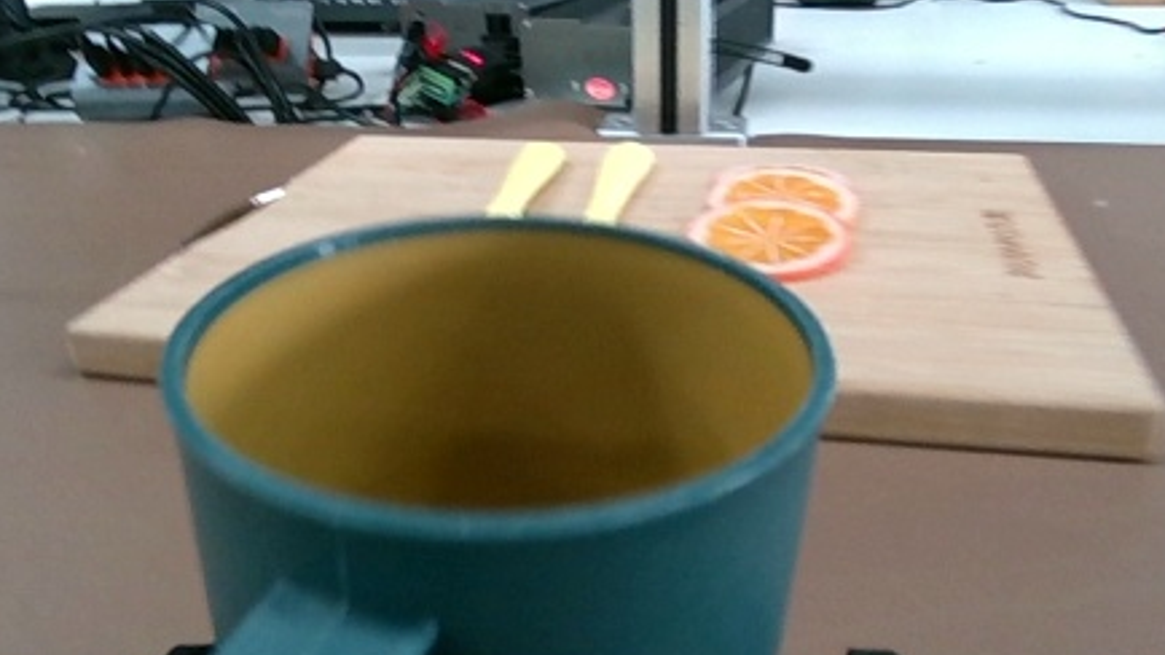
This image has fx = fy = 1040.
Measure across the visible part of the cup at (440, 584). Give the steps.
Actual size ≈ 6.4 cm
Edges: (203, 563), (783, 616)
Size in pixels = √((783 − 203)² + (616 − 563)²) = 582 px
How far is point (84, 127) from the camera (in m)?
0.656
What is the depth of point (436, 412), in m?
0.163
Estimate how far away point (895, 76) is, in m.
0.762
